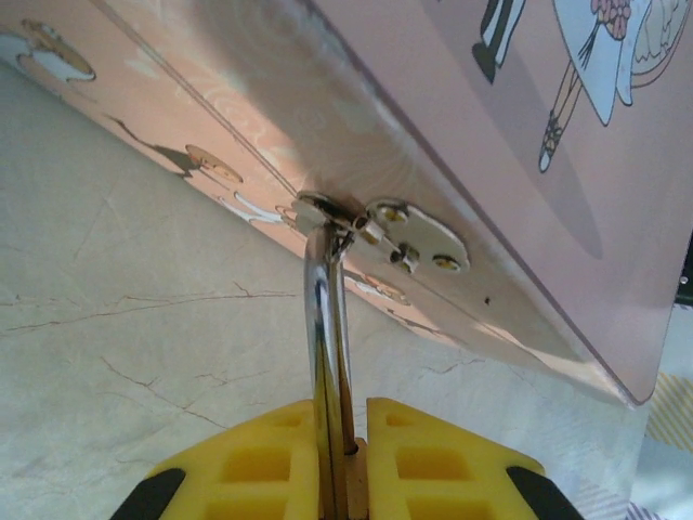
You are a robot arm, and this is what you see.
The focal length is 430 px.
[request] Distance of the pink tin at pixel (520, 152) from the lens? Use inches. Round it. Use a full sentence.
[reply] The pink tin at pixel (520, 152) has a depth from the camera of 3 inches.
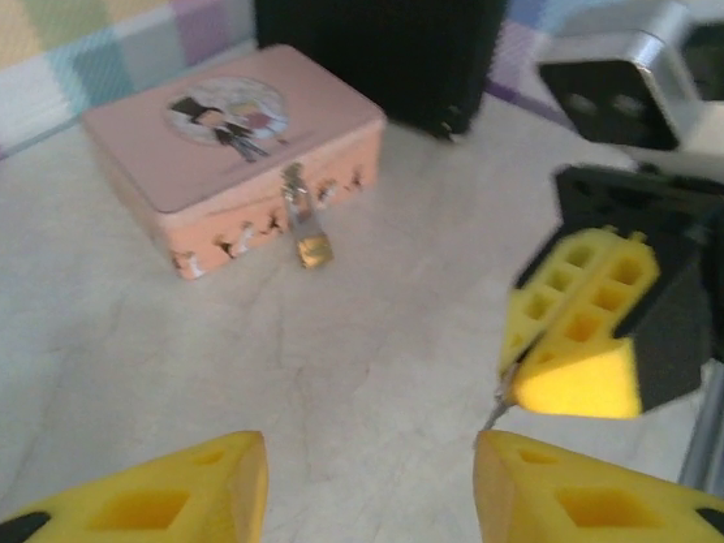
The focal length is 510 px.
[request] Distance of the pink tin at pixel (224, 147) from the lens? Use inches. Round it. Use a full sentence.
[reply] The pink tin at pixel (224, 147) has a depth from the camera of 18 inches.
